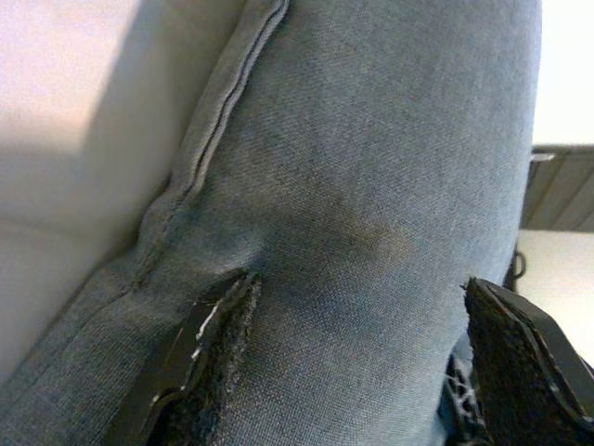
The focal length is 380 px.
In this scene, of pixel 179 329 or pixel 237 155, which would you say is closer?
pixel 179 329

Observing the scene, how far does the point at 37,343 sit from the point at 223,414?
5.9 centimetres

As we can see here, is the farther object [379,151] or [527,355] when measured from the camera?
[379,151]

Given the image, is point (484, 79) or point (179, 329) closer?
point (179, 329)

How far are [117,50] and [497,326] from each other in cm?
13.8

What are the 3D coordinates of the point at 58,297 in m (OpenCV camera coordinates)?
(-0.071, 0.023, 0.114)

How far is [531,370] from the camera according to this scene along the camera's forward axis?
7.6 centimetres

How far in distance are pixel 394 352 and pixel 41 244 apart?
116 mm

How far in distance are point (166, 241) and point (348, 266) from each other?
57mm

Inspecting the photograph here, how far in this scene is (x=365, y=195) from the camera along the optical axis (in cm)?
12.1

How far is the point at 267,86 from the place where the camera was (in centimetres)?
12.0

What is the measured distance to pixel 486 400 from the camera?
0.093 m

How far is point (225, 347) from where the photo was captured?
0.091 meters

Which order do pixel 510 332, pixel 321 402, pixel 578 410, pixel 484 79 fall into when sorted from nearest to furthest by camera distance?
pixel 578 410, pixel 510 332, pixel 321 402, pixel 484 79

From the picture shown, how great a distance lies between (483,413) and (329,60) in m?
0.111

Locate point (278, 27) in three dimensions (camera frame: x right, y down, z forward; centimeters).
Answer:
(-0.5, -6.5, 12.7)

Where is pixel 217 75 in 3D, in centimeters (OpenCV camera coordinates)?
(-2.5, -4.7, 12.2)

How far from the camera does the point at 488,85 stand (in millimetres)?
152

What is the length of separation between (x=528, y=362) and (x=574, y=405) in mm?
12

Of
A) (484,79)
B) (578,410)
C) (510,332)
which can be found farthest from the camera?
(484,79)

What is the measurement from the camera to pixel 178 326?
85mm

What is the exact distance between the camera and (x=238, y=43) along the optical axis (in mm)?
125

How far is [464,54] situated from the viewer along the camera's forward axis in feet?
0.479
